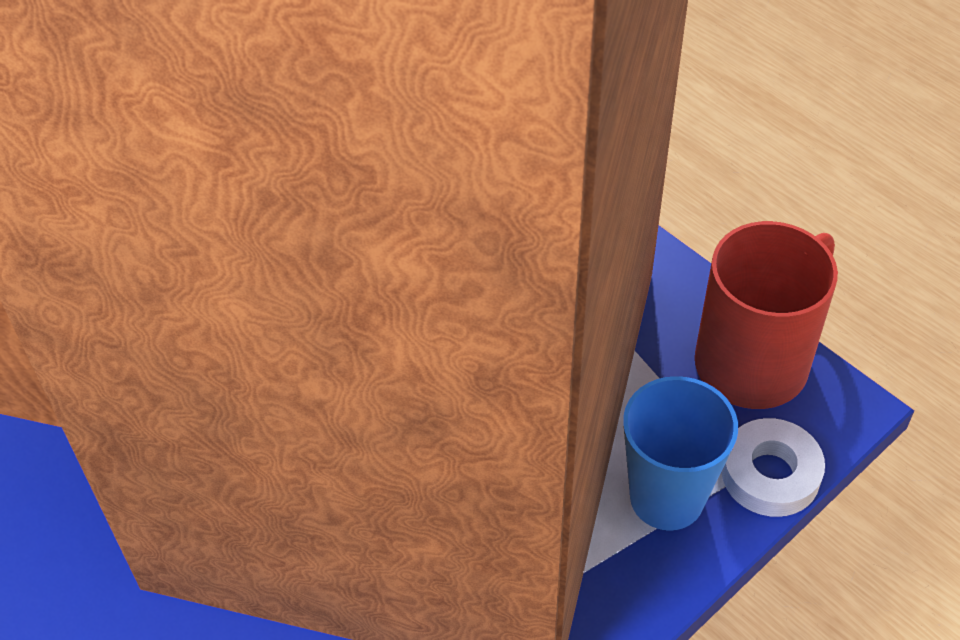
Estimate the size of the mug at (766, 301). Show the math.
Actual size ≈ 13.9 cm
Edges: (741, 406), (786, 223)
Size in pixels = √((786 - 741)² + (406 - 223)²) = 188 px
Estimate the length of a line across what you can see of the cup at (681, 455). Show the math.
Actual size ≈ 7.0 cm
Edges: (624, 428), (719, 474)
Size in pixels = √((719 - 624)² + (474 - 428)²) = 106 px
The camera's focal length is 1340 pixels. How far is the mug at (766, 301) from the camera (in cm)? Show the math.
Depth = focal length · actual size / size in pixels = 1340 · 13.9 / 188 = 99.1 cm
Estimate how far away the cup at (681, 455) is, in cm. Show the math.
Depth = focal length · actual size / size in pixels = 1340 · 7.0 / 106 = 88.5 cm
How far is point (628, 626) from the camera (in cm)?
88.7
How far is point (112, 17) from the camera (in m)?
0.485
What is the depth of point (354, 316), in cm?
59.3
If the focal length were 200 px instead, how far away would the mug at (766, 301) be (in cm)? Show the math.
Depth = focal length · actual size / size in pixels = 200 · 13.9 / 188 = 14.8 cm
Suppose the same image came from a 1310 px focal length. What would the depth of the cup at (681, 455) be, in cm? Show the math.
Depth = focal length · actual size / size in pixels = 1310 · 7.0 / 106 = 86.5 cm
